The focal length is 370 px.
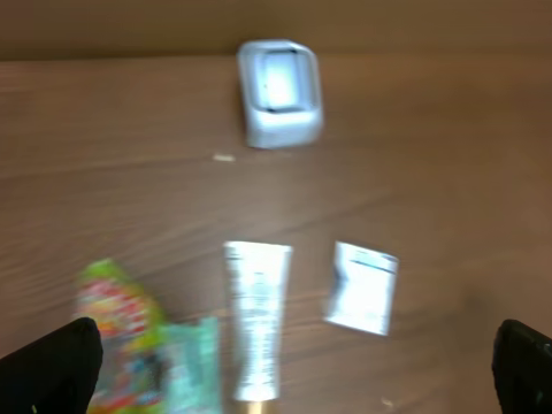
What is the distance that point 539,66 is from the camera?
70.5cm

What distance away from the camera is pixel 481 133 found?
63.4cm

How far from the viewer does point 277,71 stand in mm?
493

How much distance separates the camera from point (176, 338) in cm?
42.9

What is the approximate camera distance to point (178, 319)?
0.468 meters

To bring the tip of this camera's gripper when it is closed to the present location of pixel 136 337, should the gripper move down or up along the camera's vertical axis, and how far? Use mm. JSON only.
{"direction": "down", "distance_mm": 108}

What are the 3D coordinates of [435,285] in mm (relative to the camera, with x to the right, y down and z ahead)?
(237, 117, 544)

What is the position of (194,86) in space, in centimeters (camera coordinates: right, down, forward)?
(-11.8, -17.6, 55.4)

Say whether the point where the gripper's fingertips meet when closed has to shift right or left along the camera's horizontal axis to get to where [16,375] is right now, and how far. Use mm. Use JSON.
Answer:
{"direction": "left", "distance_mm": 51}

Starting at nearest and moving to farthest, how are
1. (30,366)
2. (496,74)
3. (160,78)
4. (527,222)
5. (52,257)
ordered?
(30,366), (52,257), (160,78), (527,222), (496,74)

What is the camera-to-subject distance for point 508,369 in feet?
0.265

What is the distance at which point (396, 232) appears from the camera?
0.555 metres

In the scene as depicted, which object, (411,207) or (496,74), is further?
(496,74)

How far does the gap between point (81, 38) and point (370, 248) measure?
49.3 centimetres

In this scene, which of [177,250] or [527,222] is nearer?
[177,250]

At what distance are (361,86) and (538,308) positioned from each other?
45.4 centimetres

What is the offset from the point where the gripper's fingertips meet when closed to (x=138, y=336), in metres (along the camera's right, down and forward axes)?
(-0.153, 0.107, 0.318)

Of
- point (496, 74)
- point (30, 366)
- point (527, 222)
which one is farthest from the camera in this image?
point (496, 74)

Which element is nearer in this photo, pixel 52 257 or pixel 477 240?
pixel 52 257

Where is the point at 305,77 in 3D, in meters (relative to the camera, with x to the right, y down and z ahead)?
(0.040, -0.174, 0.503)

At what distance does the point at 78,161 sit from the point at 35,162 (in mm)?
51

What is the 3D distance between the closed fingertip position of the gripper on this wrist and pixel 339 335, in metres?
0.436

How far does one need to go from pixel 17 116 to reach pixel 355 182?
0.468 meters

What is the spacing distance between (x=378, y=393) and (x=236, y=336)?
20.7 centimetres

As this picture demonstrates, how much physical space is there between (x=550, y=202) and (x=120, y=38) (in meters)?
0.735

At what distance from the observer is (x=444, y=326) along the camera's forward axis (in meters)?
0.530

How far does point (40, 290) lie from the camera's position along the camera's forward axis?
44.9 cm
